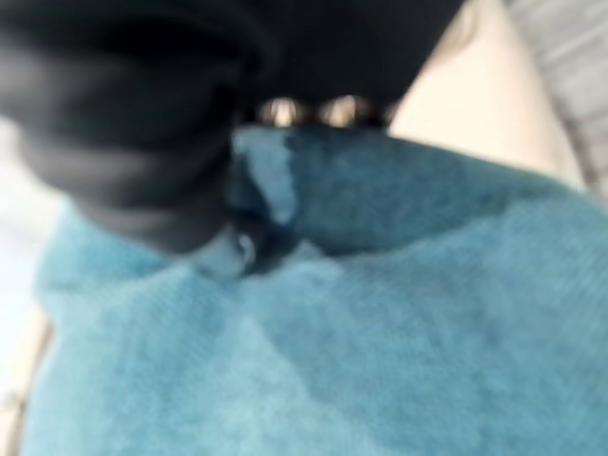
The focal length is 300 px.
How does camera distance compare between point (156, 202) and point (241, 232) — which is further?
point (241, 232)

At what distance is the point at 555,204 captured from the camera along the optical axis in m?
0.075

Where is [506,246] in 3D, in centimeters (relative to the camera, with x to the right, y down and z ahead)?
(5.5, 0.1, 7.6)

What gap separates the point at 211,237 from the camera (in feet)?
0.227

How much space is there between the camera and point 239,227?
0.079 m

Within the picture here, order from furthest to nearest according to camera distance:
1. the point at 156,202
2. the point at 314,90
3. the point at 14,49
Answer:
the point at 314,90 > the point at 156,202 > the point at 14,49

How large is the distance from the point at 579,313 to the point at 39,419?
134mm

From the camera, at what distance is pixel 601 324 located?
0.067 meters

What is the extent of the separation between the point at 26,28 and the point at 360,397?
8.2 cm

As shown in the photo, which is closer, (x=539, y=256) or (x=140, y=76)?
(x=140, y=76)

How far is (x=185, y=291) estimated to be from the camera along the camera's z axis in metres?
0.081

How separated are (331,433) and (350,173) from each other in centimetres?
6.6

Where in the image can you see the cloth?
[380, 332]

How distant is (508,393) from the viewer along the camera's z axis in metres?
0.066

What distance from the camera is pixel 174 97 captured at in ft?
0.143

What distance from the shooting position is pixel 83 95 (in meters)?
0.039

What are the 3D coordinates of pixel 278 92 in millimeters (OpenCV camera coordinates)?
(-3, -37, 73)

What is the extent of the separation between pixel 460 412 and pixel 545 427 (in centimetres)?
1.7
